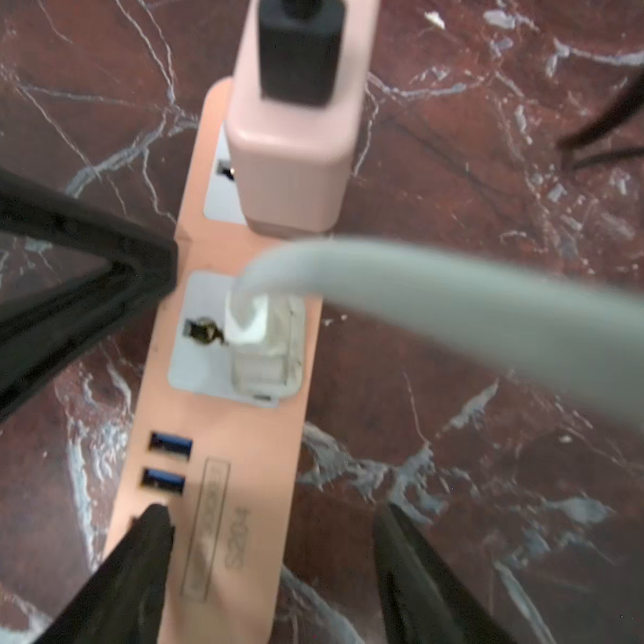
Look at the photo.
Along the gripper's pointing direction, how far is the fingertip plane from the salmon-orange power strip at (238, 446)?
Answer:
0.5 in
